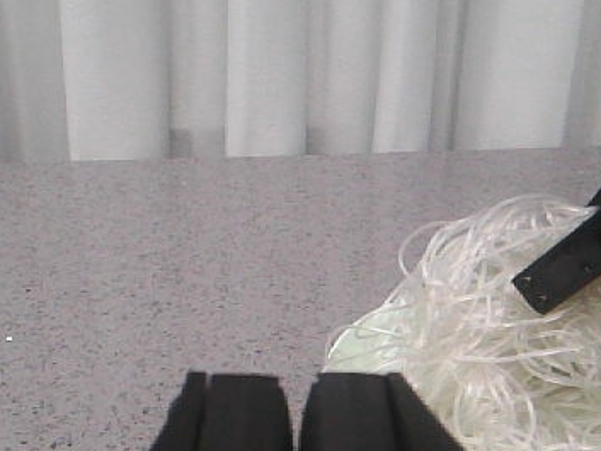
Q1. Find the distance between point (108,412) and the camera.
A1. In this image, the depth of point (108,412) is roughly 39.9 cm.

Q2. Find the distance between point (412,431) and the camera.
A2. In this image, the depth of point (412,431) is roughly 9.7 cm.

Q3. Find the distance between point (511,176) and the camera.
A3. In this image, the depth of point (511,176) is roughly 69.3 cm.

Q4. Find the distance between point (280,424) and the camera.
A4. In this image, the depth of point (280,424) is roughly 10.0 cm.

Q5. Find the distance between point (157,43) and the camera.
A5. In this image, the depth of point (157,43) is roughly 69.8 cm.

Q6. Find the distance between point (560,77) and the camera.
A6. In this image, the depth of point (560,77) is roughly 73.5 cm.

